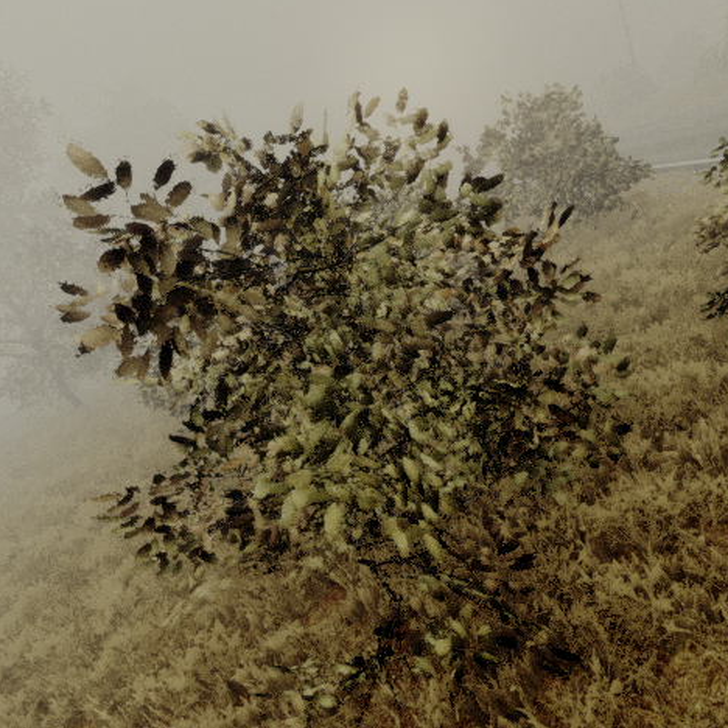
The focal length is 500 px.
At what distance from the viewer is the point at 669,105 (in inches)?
1127

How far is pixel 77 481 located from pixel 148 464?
7.51ft

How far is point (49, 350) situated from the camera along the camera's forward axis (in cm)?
2220

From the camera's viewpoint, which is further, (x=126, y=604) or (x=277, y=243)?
(x=126, y=604)

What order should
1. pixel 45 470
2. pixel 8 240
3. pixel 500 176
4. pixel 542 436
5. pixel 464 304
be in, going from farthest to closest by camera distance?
pixel 8 240, pixel 45 470, pixel 464 304, pixel 542 436, pixel 500 176

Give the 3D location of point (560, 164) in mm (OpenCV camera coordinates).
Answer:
(4595, -4627, 11426)

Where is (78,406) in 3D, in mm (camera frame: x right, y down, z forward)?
(-14062, 2162, 25621)

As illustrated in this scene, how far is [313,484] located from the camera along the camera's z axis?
99.2 inches

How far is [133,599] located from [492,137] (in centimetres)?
1108

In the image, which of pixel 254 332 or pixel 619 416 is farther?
pixel 619 416

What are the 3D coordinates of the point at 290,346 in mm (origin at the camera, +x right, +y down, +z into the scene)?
(-469, -112, 3279)

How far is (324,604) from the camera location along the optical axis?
4953mm

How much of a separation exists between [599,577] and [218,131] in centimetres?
376

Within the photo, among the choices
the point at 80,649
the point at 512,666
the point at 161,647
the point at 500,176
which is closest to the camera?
the point at 500,176

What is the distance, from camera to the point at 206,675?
430 cm

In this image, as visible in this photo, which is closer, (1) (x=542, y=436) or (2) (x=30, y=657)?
(1) (x=542, y=436)

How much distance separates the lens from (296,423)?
2442mm

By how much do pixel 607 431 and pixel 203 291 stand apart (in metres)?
2.91

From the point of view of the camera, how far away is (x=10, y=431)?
1306 inches

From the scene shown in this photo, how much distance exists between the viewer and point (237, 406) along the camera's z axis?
2.98m

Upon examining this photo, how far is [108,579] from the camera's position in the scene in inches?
252
